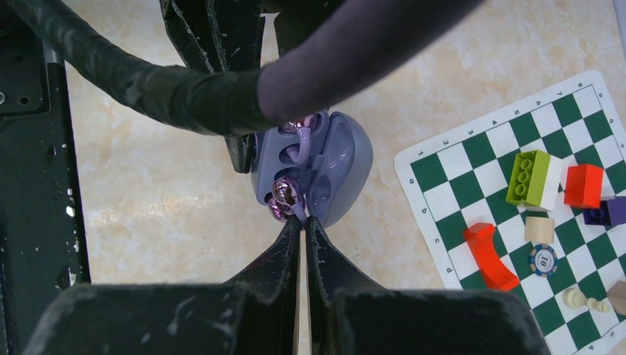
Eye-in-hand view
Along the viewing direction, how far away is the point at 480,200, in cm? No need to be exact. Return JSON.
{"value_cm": 38}
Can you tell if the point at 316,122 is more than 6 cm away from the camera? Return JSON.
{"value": true}
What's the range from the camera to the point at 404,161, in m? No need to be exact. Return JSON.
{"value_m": 0.37}
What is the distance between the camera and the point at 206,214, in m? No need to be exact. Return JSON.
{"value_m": 0.33}
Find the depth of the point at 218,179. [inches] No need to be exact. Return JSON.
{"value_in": 13}
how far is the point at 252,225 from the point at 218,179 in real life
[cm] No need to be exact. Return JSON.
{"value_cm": 6}
